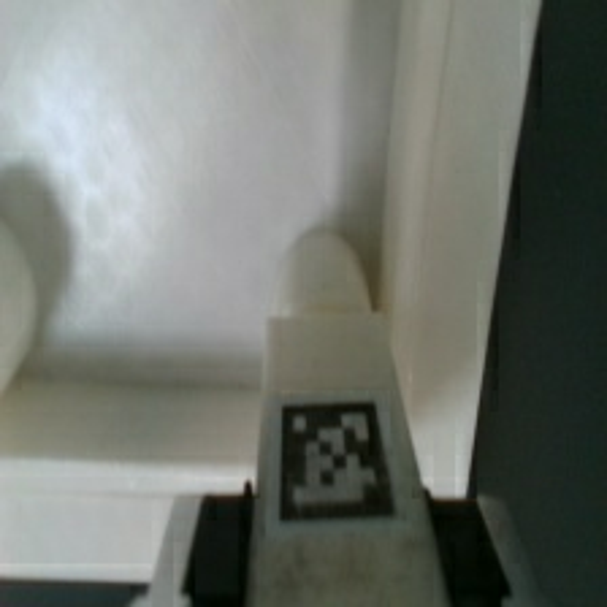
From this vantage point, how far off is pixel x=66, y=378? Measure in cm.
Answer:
15 cm
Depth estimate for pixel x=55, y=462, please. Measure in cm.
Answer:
13 cm
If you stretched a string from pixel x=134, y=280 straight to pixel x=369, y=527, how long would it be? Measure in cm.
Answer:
10 cm
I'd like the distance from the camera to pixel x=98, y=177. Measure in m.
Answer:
0.13 m
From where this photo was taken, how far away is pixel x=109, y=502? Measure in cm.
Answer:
14 cm
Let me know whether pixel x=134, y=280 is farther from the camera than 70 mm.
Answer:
yep
